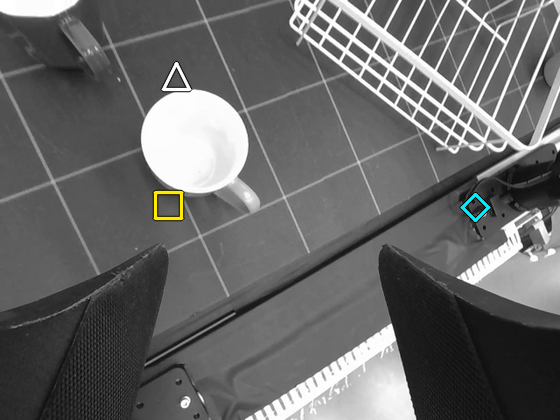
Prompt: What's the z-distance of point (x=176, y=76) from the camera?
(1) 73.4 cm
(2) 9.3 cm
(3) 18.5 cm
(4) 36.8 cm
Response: 4

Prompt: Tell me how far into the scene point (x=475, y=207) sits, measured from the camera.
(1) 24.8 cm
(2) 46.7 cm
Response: 2

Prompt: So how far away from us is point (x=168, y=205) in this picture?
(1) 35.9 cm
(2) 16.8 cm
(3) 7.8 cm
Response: 1

